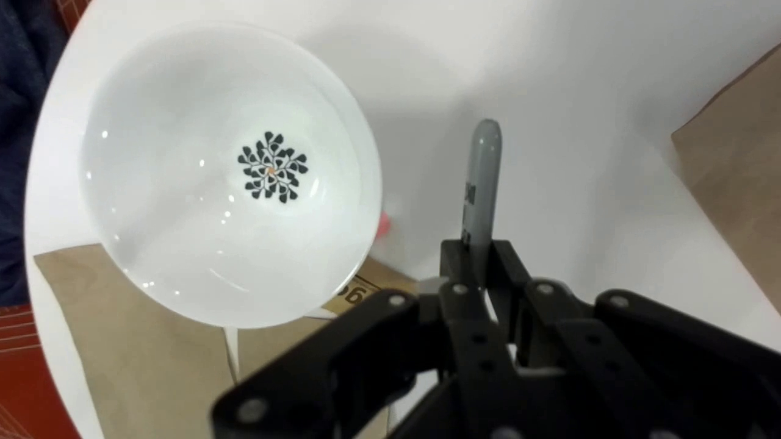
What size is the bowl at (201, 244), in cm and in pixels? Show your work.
Actual size ≈ 14.1 cm
Edge pixels: (157, 55), (312, 309)
Size in pixels = √((312 - 157)² + (309 - 55)²) = 298 px
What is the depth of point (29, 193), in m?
0.288
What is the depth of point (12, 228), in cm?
54.6
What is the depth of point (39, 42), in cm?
50.7
